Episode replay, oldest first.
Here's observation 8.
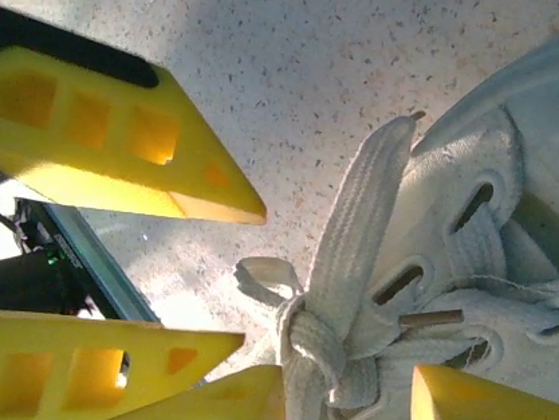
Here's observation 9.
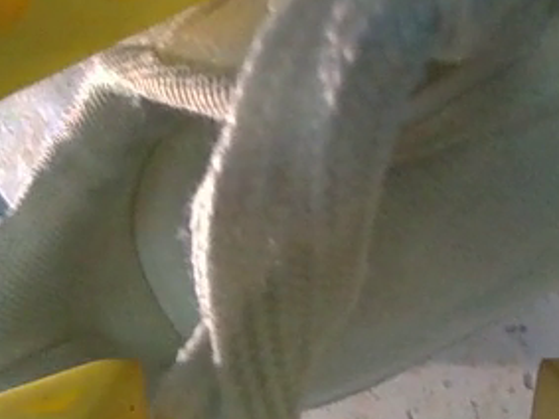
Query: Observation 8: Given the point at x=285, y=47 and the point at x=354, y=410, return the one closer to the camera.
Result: The point at x=354, y=410.
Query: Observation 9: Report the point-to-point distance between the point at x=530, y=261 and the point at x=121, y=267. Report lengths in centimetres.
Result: 8.9 cm.
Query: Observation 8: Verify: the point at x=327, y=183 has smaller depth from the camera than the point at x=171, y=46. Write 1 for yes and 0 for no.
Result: 1
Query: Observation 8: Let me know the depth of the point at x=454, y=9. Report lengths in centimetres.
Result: 18.2 cm.
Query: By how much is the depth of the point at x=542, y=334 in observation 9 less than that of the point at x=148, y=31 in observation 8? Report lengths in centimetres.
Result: 16.3 cm.
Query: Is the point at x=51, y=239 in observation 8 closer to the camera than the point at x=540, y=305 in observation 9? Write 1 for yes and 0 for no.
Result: 0
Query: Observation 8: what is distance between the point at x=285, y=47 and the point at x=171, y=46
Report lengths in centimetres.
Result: 9.5 cm.
